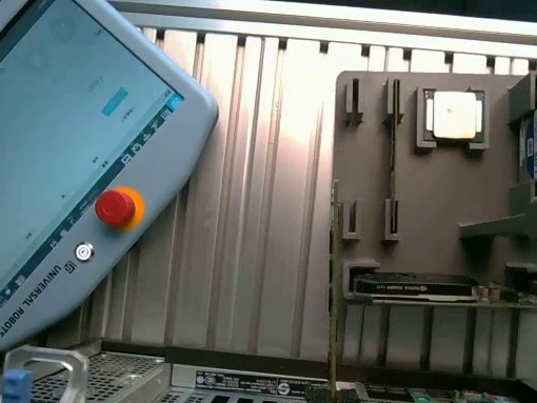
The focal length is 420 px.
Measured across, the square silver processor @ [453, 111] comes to 1.9 inches.
